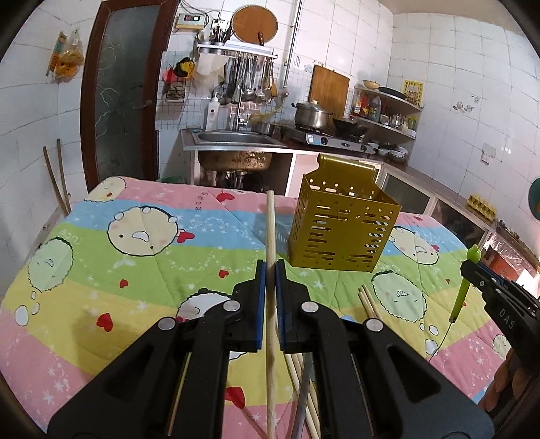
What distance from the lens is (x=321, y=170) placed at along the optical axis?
0.33 m

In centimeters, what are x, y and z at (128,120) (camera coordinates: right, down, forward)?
(-101.6, -68.1, 112.9)

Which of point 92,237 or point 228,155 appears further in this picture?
point 228,155

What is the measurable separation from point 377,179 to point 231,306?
6.034 ft

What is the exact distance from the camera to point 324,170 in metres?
0.33

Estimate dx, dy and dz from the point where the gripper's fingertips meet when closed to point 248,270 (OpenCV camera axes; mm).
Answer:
(-31, 46, 164)

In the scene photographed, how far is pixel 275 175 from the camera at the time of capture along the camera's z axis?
4.424 ft

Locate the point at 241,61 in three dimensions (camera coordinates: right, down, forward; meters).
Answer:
(-0.201, -1.083, 1.175)

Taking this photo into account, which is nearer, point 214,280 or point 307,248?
point 214,280

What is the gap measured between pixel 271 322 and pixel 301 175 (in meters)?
1.29

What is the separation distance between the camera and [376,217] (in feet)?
0.92

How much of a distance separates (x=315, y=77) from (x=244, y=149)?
111.7 cm

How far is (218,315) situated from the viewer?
0.221 ft

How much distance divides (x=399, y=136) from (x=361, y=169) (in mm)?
2071

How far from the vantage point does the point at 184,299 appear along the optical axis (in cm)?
23.0

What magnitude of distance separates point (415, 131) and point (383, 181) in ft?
2.61

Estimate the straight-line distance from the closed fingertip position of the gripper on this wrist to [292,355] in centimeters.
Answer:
13.3

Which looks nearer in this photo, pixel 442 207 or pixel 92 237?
pixel 92 237

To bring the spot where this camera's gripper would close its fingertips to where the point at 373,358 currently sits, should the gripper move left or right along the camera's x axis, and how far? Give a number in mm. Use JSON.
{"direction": "right", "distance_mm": 32}

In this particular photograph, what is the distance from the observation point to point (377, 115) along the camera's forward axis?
1.72 metres

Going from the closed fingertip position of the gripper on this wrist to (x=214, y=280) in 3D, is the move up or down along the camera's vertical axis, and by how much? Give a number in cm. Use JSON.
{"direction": "down", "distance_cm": 5.5}

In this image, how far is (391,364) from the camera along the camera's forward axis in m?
0.04

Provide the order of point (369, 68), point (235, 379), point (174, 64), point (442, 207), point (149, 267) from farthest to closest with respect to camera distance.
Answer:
1. point (369, 68)
2. point (442, 207)
3. point (174, 64)
4. point (149, 267)
5. point (235, 379)

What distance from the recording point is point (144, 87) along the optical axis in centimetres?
105.3

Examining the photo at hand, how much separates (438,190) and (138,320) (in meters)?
1.76

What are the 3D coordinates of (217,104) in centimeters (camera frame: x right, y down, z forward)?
(-37.2, -78.1, 129.2)

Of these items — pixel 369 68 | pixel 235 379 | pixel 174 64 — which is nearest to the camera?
pixel 235 379
